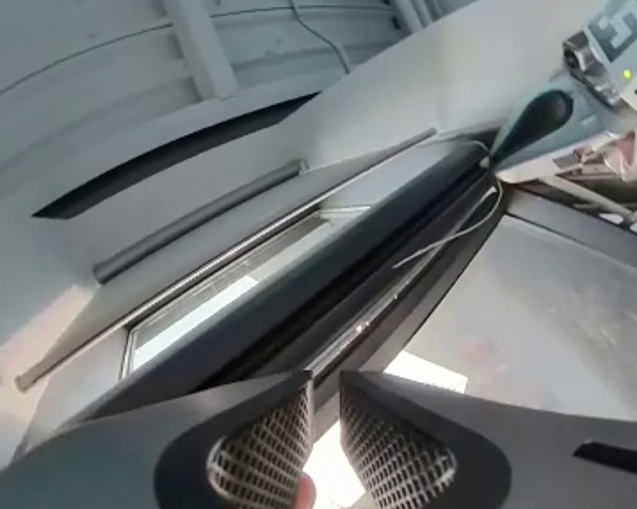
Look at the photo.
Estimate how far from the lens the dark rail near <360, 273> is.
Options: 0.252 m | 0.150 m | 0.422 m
0.252 m
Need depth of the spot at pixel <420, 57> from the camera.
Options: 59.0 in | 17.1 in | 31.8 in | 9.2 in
17.1 in
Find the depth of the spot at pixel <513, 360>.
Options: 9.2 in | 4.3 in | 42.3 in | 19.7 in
9.2 in
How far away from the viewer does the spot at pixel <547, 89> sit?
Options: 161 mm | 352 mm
161 mm
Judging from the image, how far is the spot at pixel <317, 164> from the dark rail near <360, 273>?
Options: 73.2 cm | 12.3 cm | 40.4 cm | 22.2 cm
73.2 cm
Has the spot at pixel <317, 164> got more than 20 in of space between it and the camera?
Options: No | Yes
Yes
